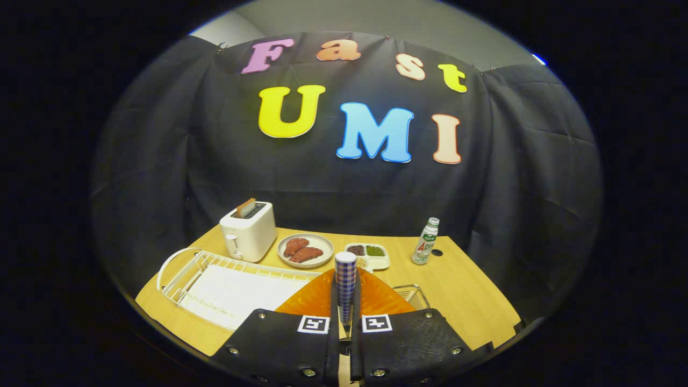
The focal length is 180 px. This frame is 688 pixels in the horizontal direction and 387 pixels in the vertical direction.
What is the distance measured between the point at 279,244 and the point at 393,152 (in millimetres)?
656

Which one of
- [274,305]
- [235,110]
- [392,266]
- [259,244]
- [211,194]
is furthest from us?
[211,194]

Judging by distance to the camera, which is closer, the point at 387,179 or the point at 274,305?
the point at 274,305

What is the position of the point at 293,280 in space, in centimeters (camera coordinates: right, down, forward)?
(-15.7, 25.7, 43.1)

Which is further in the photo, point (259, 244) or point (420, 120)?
point (420, 120)

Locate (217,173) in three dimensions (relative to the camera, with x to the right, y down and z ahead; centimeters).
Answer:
(-64.5, -15.0, 67.9)

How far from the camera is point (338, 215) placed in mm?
819

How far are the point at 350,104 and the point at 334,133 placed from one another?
0.180 meters

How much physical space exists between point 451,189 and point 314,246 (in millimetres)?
736

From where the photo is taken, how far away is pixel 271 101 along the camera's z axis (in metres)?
0.638

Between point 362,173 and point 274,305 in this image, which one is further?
point 362,173

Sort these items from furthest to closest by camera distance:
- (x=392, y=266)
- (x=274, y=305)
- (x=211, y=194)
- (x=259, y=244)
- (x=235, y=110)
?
(x=211, y=194) → (x=235, y=110) → (x=392, y=266) → (x=259, y=244) → (x=274, y=305)

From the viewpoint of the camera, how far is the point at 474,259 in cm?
75.2

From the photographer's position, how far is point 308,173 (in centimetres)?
75.8

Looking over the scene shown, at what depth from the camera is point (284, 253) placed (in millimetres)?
533

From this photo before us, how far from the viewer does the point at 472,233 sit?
2.664 feet

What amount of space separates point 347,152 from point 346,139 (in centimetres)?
7.1

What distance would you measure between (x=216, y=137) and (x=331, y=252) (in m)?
0.810

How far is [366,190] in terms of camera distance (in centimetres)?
80.4

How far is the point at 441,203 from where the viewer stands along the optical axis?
2.717ft

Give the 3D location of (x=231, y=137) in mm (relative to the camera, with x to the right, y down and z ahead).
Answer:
(-552, -342, 647)

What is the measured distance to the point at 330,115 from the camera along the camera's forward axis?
2.298 feet

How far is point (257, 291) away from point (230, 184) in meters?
0.600
